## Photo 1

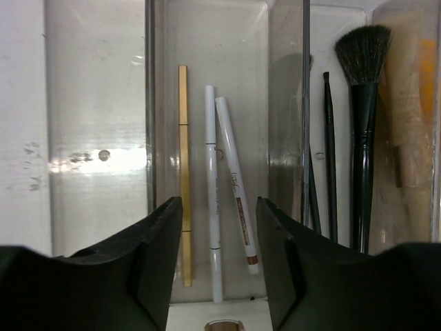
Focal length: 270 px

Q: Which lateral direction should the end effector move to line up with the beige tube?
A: Right.
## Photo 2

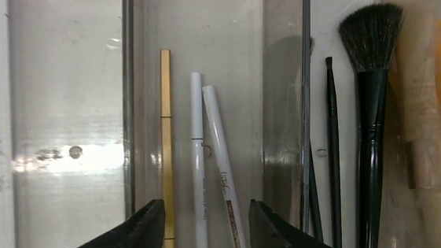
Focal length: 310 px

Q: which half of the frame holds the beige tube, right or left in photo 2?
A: Right.
